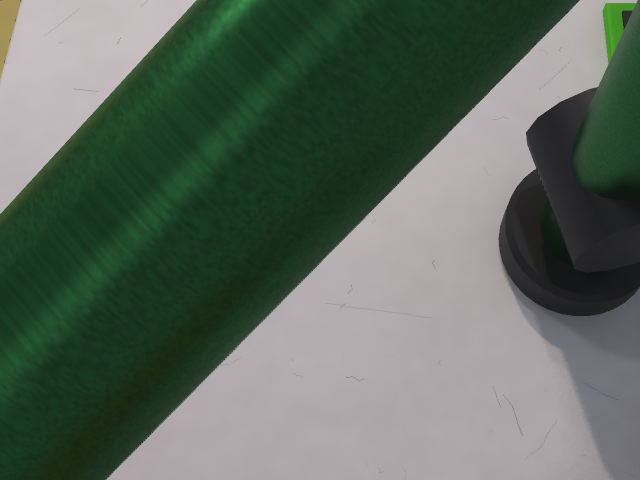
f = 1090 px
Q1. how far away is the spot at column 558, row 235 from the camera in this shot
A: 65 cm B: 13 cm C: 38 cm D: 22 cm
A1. A: 65 cm

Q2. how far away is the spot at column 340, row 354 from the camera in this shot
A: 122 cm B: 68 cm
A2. B: 68 cm

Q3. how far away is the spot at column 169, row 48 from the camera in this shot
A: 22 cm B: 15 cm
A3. A: 22 cm

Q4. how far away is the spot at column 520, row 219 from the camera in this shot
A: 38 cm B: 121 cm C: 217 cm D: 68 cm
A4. D: 68 cm

